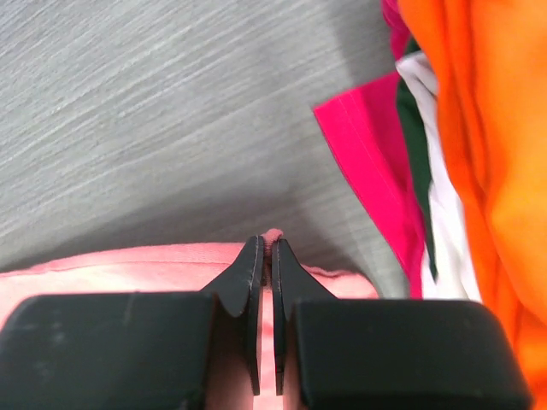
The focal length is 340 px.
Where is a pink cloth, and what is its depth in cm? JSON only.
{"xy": [360, 123], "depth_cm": 18.9}
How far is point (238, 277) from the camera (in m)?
0.095
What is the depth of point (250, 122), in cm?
20.8
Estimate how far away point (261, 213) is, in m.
0.219
